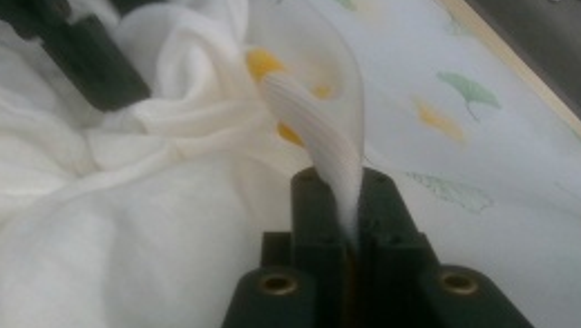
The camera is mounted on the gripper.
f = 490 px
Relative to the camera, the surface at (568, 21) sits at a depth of 2.077 meters.
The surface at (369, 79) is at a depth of 0.363 meters.
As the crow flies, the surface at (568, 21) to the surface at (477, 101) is 2.058 meters.
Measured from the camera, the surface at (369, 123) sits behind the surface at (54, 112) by 0.128 meters.
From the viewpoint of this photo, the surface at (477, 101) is 0.393 meters away.
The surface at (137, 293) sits 0.176 meters from the camera.
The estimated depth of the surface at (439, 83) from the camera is 0.387 meters.
